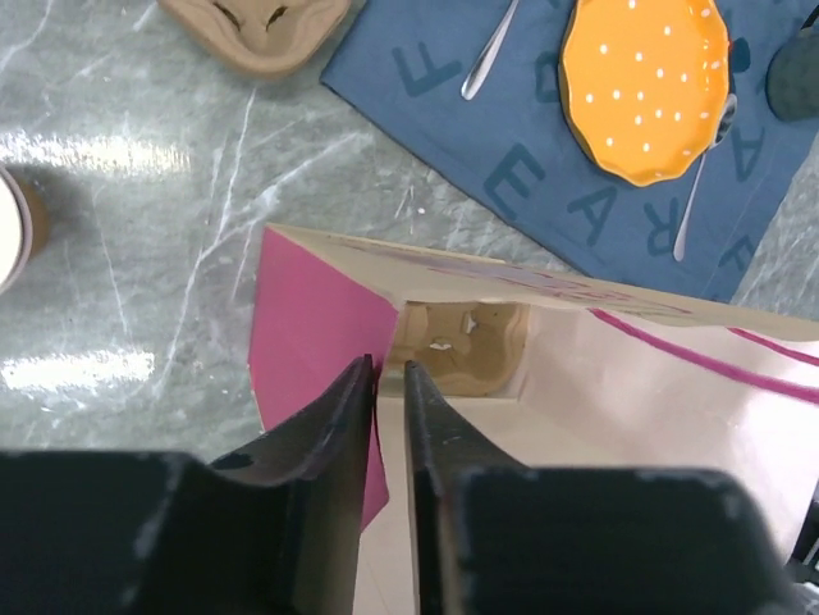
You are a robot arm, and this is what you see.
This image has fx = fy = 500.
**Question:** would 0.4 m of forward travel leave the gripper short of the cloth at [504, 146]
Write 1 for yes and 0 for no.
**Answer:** 0

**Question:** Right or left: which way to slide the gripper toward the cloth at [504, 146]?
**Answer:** right

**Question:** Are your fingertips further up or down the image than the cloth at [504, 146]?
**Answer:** down

